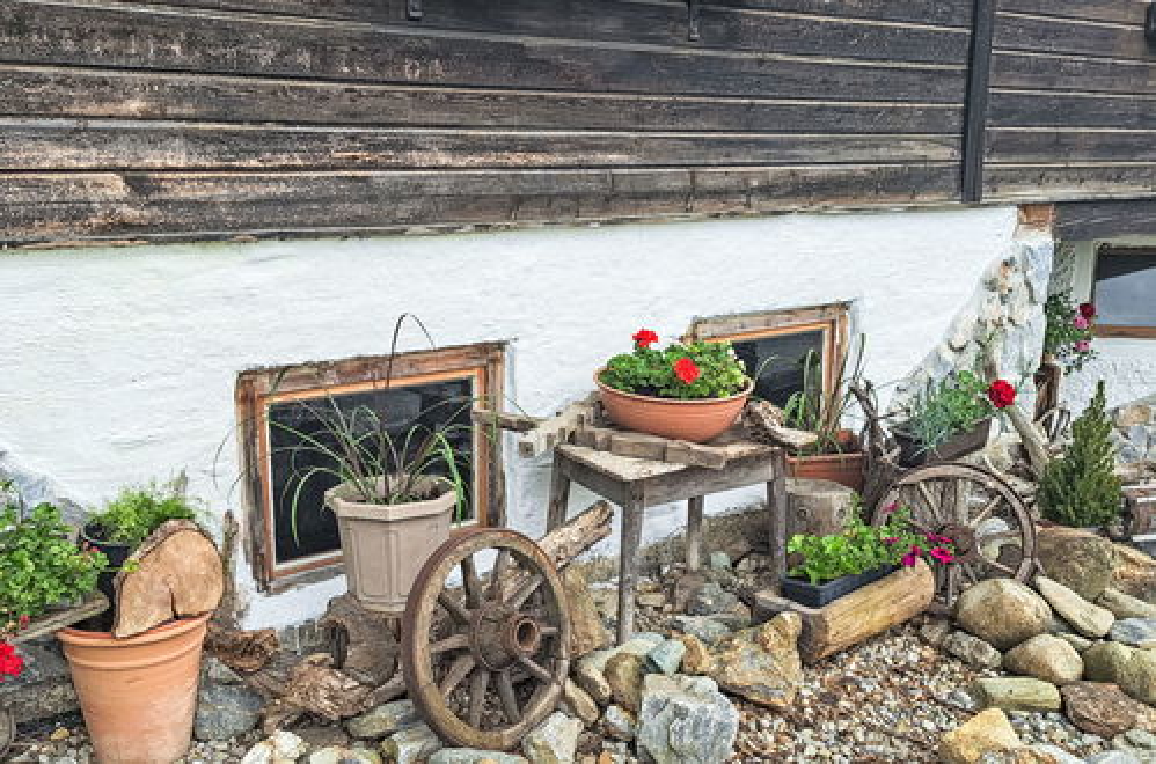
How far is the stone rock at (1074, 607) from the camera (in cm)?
418.4
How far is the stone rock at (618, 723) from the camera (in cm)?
340.0
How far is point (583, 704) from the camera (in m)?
3.473
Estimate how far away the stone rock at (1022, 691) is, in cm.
367.2
